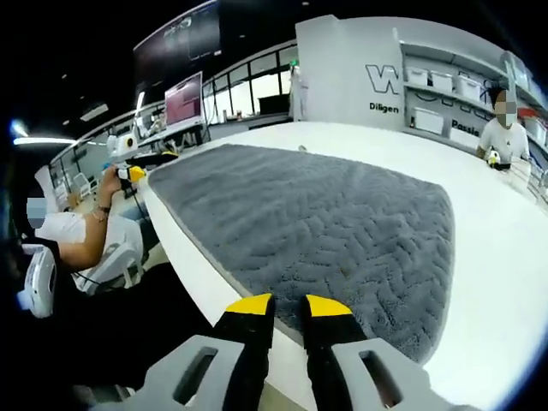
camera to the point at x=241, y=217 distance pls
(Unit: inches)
8.4 inches.
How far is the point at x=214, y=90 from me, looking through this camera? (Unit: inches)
176.8 inches.
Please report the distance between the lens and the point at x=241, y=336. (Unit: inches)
2.5 inches.
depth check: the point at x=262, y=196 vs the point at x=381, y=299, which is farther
The point at x=262, y=196.
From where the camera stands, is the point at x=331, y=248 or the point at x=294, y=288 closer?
The point at x=294, y=288.
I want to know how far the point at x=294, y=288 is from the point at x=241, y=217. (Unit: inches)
4.6 inches.
